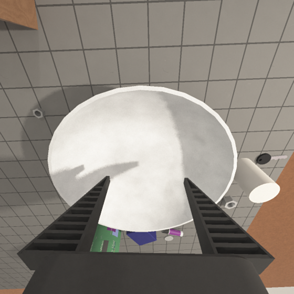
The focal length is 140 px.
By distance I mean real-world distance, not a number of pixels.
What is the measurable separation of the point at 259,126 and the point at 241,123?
0.081 ft

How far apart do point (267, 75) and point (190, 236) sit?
31.3 cm

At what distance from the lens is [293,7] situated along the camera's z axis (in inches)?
4.71

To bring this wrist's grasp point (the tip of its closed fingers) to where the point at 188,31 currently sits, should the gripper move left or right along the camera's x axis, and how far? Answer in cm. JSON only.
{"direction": "right", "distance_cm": 3.7}

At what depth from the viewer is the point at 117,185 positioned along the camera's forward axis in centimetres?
21.0

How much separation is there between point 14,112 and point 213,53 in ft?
0.73

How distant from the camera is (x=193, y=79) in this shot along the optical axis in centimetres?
14.6

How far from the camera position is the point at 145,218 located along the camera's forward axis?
21.1 cm

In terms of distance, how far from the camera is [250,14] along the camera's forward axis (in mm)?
121

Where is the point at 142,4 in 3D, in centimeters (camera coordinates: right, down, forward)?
(-0.4, -11.8, 11.6)

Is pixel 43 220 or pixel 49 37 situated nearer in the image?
pixel 49 37

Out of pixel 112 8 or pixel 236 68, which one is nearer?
pixel 112 8

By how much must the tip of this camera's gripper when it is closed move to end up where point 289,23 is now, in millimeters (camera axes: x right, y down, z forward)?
(126, -143, -22)

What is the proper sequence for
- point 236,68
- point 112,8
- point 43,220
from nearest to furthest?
point 112,8 → point 236,68 → point 43,220

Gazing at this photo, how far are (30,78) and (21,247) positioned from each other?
1.228 feet

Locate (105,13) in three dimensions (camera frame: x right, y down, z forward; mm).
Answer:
(-35, -112, 119)

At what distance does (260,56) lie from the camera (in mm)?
137

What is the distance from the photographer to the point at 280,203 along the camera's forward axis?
1715 mm

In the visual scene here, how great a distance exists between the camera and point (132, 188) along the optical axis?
0.710 ft

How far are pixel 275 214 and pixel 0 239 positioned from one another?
101.88 inches

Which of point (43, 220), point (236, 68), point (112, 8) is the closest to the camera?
point (112, 8)

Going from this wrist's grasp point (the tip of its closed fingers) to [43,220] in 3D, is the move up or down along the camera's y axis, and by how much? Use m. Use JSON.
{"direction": "down", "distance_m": 0.104}

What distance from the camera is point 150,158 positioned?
0.19 meters

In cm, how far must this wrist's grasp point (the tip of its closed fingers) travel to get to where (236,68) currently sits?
14.5

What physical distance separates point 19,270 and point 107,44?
57.3 cm

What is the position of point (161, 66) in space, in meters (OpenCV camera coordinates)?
(0.014, -0.079, 0.140)
